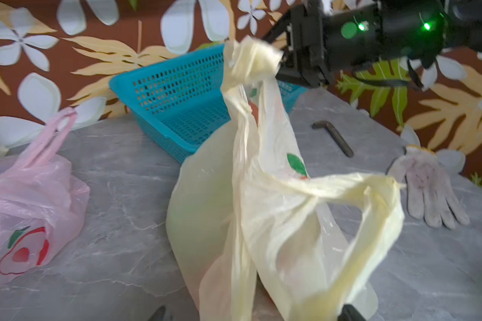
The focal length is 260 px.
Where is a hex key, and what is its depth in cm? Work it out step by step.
Position in the image: (335, 136)
Edge pixels: (316, 121), (353, 151)
Size in pixels = sqrt((353 - 316)**2 + (151 - 121)**2) = 48 px
Real size ~ 11.9 cm
Depth = focal length * real size / size in pixels = 260 * 11.9 / 48 = 64.5 cm
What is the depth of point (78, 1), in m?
0.452
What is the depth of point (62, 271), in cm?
34.9
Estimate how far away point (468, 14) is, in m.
0.215
